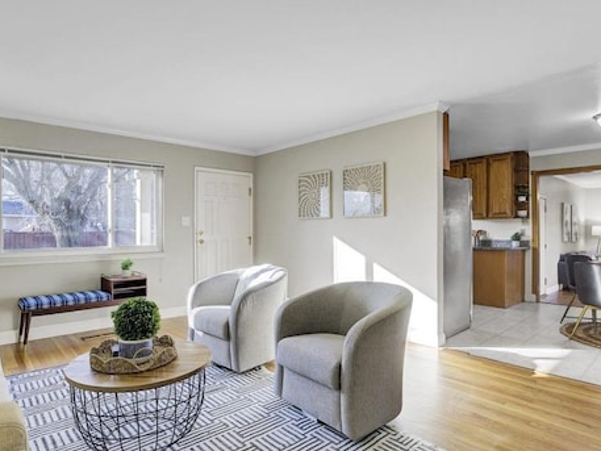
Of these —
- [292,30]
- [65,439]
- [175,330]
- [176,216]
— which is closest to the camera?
[65,439]

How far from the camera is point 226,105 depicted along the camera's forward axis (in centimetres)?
390

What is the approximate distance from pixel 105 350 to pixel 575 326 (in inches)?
181

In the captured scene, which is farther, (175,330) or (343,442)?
(175,330)

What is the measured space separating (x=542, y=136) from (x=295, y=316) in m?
4.45

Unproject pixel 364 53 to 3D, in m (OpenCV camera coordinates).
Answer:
(0.44, -1.20, 2.79)

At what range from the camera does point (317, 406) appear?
2.22 m

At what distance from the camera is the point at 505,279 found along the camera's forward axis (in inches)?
228

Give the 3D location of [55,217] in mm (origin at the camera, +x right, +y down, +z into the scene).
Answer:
(-2745, -86, 4319)

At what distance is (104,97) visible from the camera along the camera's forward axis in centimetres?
360

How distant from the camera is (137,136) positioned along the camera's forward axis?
4.88 meters

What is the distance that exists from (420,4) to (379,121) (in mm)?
2214

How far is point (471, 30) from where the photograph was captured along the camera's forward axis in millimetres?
2499

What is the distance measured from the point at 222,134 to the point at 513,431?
14.0ft

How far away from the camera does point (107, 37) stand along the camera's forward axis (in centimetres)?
250

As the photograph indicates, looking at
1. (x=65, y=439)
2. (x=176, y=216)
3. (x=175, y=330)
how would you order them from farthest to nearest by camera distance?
(x=176, y=216), (x=175, y=330), (x=65, y=439)

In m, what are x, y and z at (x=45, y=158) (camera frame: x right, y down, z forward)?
(-2.78, -0.73, 4.21)

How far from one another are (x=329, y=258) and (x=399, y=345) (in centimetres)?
280

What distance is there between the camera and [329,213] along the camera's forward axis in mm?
5034

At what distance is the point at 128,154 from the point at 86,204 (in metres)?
0.79

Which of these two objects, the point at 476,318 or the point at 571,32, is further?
the point at 476,318

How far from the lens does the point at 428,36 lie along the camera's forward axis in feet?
8.40
